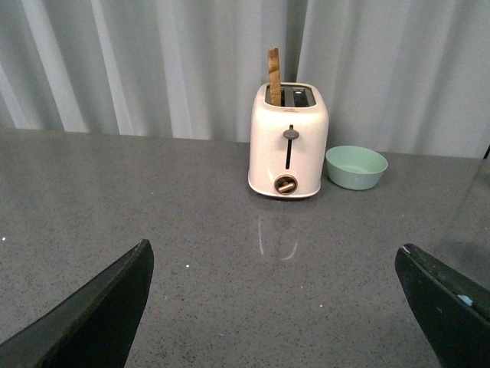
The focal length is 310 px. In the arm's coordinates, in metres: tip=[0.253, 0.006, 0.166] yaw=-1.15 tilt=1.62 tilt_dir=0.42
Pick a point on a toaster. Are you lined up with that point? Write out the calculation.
Toaster: pixel (289, 139)
Where the gripper would land if it went straight down: below the picture
Error right in the picture ~ 0.061 m
Error up in the picture ~ 0.375 m
Picture right, in the arm's axes = (cos(yaw), sin(yaw)) = (cos(-1.15), sin(-1.15)) = (0.408, -0.913)
Picture up, in the arm's axes = (-sin(yaw), cos(yaw)) = (0.913, 0.408)
Move = error right * picture right + error up * picture up = 0.061 * (0.408, -0.913) + 0.375 * (0.913, 0.408) = (0.367, 0.097) m
Target = tip + move = (0.253, 0.006) + (0.367, 0.097) = (0.620, 0.103) m
Length of the move = sqrt(0.367**2 + 0.097**2) = 0.380 m
Lined up (within 0.02 m)? 0.380 >= 0.02, so no
